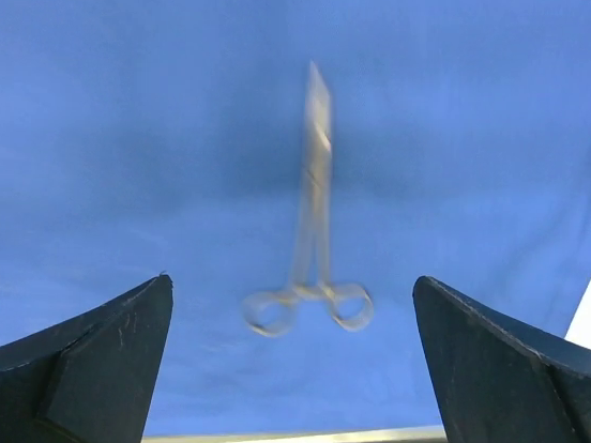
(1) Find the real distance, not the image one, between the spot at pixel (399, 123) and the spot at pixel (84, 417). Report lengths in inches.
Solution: 6.2 inches
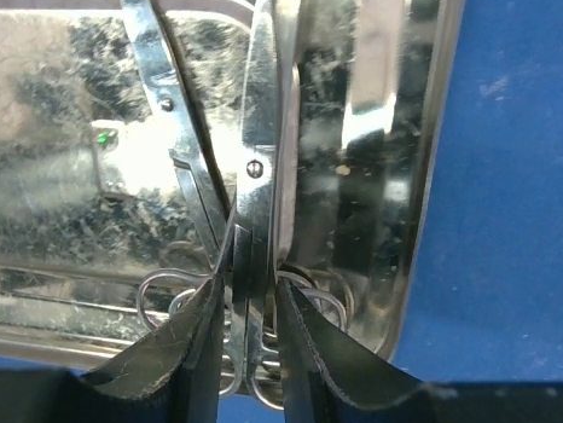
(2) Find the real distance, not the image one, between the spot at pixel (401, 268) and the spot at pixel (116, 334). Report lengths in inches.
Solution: 4.2 inches
